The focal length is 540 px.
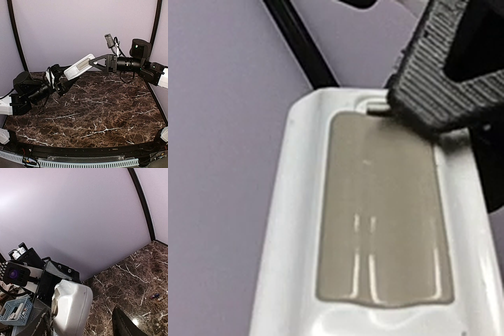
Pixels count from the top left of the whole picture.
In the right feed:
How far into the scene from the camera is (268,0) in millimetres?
918

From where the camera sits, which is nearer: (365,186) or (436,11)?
(365,186)

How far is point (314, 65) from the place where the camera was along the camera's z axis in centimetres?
92.9

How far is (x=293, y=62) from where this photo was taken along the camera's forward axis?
3.044 feet

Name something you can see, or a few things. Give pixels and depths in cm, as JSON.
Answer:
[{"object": "grey recessed panel", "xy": [382, 211], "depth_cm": 10.4}]

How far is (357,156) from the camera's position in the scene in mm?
117

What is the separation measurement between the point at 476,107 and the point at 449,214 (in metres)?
0.032

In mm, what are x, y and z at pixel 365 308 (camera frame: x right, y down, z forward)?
(5, 23, 88)

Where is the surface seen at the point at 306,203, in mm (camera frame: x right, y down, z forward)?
(-6, 7, 107)

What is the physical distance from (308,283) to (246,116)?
75.6cm

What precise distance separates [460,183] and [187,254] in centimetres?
64.2

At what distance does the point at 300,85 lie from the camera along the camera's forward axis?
0.923m

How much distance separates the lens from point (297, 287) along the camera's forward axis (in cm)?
9.2

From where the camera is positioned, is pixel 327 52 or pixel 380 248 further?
pixel 327 52

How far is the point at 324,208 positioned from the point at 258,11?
2.813 feet

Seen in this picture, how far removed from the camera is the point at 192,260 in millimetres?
704

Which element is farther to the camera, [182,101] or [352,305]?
[182,101]

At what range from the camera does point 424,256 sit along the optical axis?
95 mm
